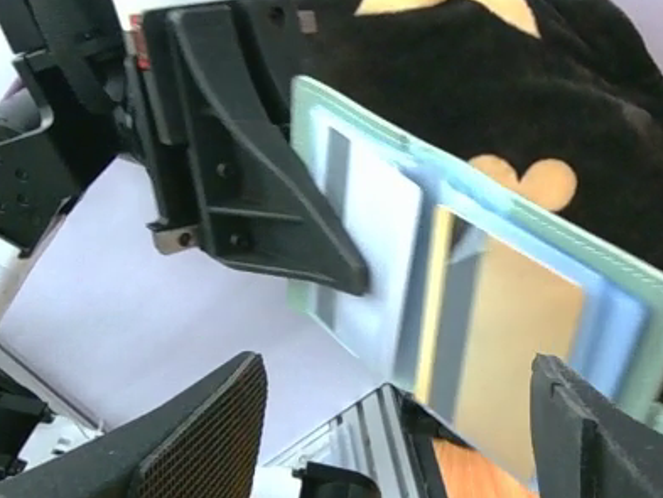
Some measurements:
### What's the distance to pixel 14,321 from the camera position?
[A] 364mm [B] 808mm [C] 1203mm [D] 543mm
B

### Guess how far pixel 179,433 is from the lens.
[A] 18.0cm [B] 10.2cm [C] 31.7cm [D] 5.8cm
B

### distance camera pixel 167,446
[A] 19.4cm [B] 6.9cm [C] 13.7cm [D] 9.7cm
D

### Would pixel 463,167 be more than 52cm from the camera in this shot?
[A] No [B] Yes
A

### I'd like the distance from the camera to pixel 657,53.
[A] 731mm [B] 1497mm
A

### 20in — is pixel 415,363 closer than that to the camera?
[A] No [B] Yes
B

